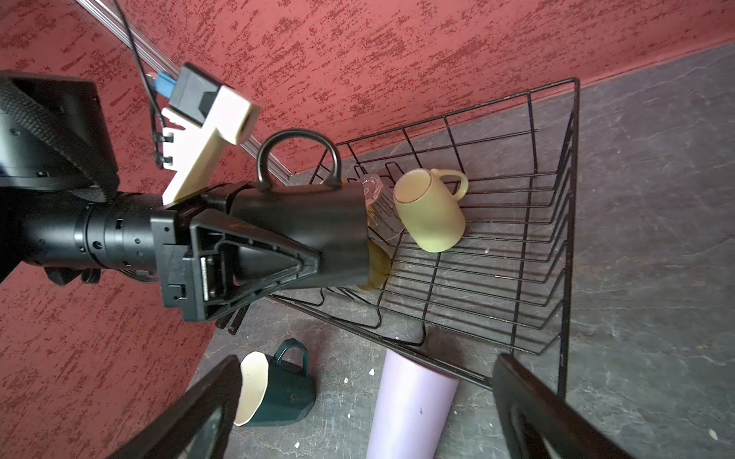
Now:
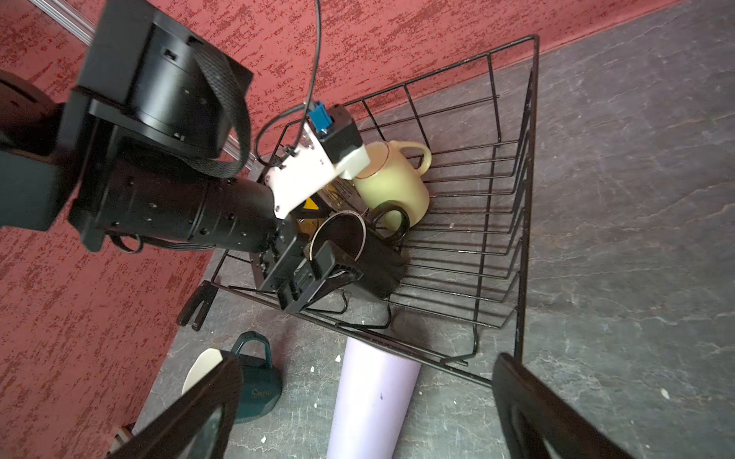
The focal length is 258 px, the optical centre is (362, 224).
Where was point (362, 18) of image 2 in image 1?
[404, 54]
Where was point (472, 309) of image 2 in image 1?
[509, 333]
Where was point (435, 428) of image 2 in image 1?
[471, 449]
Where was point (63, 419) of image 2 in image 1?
[112, 407]
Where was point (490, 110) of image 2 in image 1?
[526, 141]
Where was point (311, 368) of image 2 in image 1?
[345, 380]
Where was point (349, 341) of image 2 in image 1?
[387, 354]
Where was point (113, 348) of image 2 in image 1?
[158, 345]
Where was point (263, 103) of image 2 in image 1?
[304, 125]
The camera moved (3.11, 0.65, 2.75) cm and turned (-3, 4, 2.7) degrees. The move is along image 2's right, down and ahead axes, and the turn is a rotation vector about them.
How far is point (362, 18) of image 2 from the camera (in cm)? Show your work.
Match in image 1: (404, 54)
Lens distortion: small, but non-square pixels can throw off triangulation
Estimated depth ~ 44.9 cm
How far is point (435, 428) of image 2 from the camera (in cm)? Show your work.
Match in image 1: (471, 449)
Lens distortion: small, but non-square pixels can throw off triangulation
Estimated depth ~ 27.4 cm
